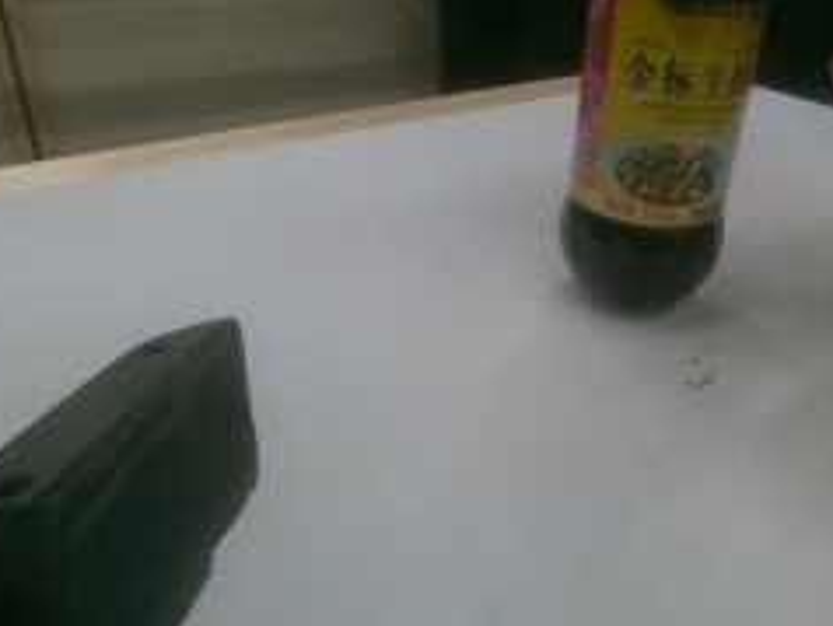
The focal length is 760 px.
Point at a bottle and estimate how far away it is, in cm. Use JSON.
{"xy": [666, 57], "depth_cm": 25.0}
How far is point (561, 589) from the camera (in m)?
0.192
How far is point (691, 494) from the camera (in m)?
0.225
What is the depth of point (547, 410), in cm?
25.5
